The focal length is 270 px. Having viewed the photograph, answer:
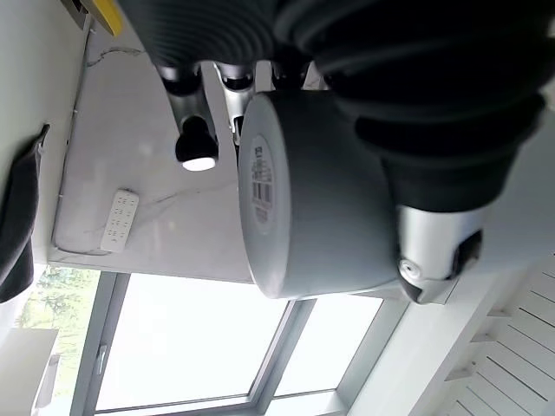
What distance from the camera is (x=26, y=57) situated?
418mm

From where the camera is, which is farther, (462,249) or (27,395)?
(27,395)

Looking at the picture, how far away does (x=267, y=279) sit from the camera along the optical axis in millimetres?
99

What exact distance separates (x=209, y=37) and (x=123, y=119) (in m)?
0.876

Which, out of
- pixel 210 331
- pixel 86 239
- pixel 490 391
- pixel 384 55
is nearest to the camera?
pixel 384 55

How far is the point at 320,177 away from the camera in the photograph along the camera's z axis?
0.078 meters

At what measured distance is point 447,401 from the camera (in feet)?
7.275

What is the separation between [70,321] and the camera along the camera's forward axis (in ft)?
3.901

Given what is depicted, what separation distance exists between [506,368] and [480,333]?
0.926 feet

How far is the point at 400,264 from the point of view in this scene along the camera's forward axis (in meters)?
0.087

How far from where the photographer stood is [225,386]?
74.53 inches

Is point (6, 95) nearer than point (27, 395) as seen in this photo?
Yes

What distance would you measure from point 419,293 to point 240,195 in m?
0.085

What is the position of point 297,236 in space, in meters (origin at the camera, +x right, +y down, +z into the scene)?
(0.005, 0.004, 0.080)

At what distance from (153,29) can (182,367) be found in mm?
1957

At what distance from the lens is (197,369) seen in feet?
5.686

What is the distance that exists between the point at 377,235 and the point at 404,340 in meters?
2.393

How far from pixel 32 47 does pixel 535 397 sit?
2.858 metres

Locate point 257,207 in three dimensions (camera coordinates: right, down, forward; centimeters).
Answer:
(-1.0, -0.6, 10.2)

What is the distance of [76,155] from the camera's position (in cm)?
76.3

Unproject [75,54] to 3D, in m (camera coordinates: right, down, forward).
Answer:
(-0.495, -0.406, 0.644)

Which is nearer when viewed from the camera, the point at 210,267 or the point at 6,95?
the point at 6,95

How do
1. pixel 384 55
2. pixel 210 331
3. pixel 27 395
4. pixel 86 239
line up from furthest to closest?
1. pixel 210 331
2. pixel 86 239
3. pixel 27 395
4. pixel 384 55
